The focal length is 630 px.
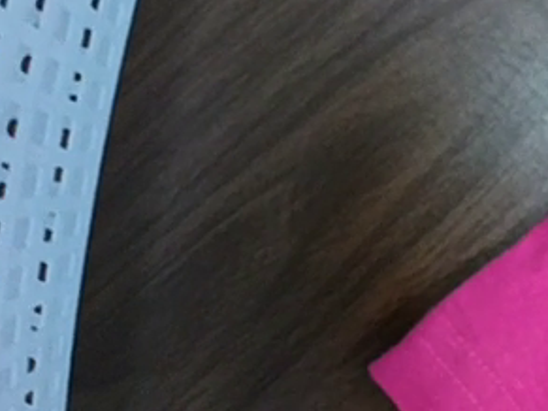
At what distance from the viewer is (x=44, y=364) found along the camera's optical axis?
0.504 ft

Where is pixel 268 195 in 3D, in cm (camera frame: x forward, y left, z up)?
(15.8, 0.1, 0.3)

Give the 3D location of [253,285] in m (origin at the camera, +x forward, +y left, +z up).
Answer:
(0.158, 0.005, -0.020)

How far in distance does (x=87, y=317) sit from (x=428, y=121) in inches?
4.23

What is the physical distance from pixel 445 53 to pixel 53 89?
9.1 centimetres

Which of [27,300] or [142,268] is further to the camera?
[142,268]

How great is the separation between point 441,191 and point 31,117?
93 millimetres

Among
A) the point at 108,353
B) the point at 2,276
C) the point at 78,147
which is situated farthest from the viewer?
the point at 108,353

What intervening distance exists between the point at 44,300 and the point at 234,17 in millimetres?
87

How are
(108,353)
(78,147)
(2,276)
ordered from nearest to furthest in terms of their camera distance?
(2,276)
(78,147)
(108,353)

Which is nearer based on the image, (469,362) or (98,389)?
(469,362)

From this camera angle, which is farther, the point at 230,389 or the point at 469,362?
the point at 230,389

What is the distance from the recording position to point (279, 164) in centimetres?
15.7

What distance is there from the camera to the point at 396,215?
14.8 cm

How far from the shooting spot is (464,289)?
13.7 cm

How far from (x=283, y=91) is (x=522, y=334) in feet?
0.27

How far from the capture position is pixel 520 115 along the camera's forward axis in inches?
5.46

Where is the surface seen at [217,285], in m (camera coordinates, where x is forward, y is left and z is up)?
(0.161, 0.015, -0.020)

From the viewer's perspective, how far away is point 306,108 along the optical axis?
155mm

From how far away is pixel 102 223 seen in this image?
0.17m

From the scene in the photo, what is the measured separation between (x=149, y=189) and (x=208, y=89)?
31 mm

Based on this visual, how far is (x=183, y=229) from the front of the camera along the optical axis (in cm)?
16.5

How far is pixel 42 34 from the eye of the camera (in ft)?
0.39
